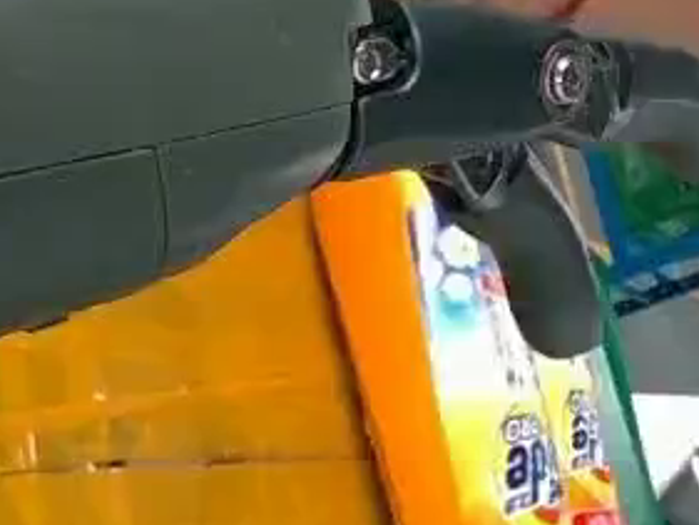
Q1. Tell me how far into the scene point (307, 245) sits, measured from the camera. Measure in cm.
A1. Approximately 48.9 cm

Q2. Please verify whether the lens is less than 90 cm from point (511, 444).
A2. Yes

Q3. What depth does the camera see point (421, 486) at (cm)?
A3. Approximately 43.2 cm

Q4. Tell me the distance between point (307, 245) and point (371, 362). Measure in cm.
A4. Approximately 6.7 cm

